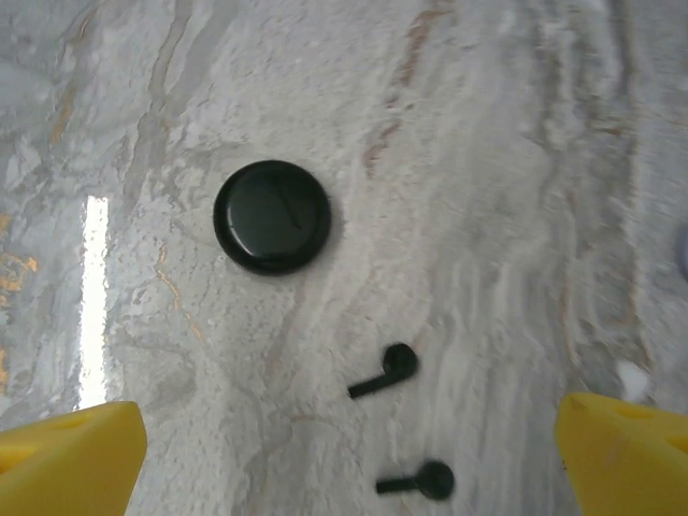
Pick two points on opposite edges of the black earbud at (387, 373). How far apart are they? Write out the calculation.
Actual span ~ 2.6 cm
Endpoints: (367, 394), (411, 349)
Span in the image = sqrt((411 - 367)**2 + (394 - 349)**2) = 63 px
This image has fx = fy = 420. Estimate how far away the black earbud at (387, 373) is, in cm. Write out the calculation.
Distance = focal length * actual span / span in the image = 420 * 2.6 / 63 = 17.3 cm
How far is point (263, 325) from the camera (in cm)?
17.8
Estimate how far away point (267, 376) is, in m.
0.174
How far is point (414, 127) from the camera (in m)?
0.208
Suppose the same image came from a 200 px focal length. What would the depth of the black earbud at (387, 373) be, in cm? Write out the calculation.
Distance = focal length * actual span / span in the image = 200 * 2.6 / 63 = 8.3 cm
